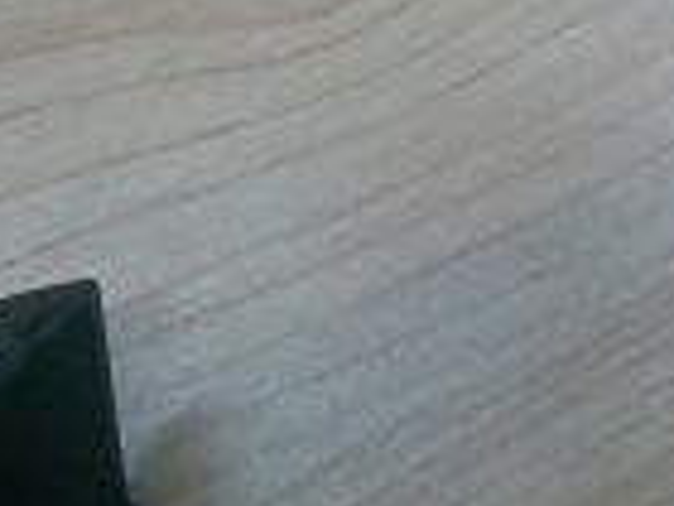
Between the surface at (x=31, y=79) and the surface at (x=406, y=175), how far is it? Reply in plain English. Straight-line distance, the surface at (x=406, y=175) to the surface at (x=31, y=79): 4.4 cm.
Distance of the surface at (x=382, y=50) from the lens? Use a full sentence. From where the picture was taken, the surface at (x=382, y=50) is about 11.7 cm away.
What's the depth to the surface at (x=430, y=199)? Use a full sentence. The surface at (x=430, y=199) lies at roughly 10.8 cm from the camera.
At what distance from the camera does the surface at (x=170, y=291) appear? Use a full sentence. In this image, the depth of the surface at (x=170, y=291) is roughly 10.8 cm.
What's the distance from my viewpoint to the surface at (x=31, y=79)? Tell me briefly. The camera depth at the surface at (x=31, y=79) is 12.3 cm.
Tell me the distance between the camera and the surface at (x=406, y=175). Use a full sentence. The camera is separated from the surface at (x=406, y=175) by 11.0 cm.
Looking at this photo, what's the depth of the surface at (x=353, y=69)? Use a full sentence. In this image, the depth of the surface at (x=353, y=69) is roughly 11.7 cm.
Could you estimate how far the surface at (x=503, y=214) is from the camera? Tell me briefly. The depth of the surface at (x=503, y=214) is 10.6 cm.
